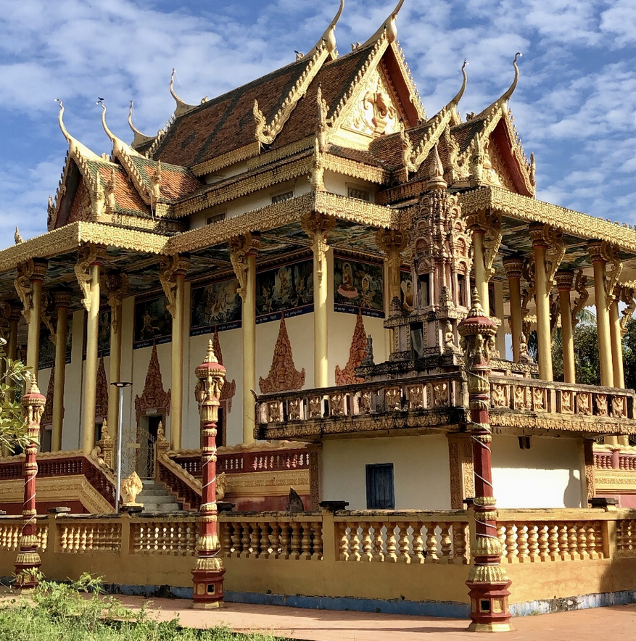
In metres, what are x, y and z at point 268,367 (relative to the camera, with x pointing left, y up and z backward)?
(1.09, -1.04, -22.43)

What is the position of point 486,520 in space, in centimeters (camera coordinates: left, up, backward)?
(-154, -183, -921)

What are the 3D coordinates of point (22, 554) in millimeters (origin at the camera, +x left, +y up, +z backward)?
(4200, -3328, -14355)

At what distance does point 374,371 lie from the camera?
533 inches

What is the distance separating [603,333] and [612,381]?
3.57ft

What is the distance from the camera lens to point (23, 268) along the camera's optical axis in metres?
22.7

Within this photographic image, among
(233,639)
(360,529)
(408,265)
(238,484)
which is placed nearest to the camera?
(233,639)

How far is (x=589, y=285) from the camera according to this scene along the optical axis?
26135mm

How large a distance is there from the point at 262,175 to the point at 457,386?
11999 millimetres

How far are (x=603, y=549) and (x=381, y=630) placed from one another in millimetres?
3538

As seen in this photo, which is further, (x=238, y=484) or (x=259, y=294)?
(x=259, y=294)

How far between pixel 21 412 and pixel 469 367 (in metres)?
12.7

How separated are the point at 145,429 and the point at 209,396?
541 inches

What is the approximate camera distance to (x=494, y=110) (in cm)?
2205

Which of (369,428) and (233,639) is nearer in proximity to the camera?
(233,639)

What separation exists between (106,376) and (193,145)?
21.7 feet

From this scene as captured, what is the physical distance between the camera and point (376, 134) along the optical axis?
938 inches

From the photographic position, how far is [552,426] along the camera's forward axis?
12063 millimetres

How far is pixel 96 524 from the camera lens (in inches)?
561

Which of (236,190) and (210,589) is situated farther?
(236,190)

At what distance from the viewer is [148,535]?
43.8 ft

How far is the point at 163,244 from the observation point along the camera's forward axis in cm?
2174

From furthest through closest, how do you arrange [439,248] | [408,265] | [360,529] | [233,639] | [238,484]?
[408,265], [238,484], [439,248], [360,529], [233,639]
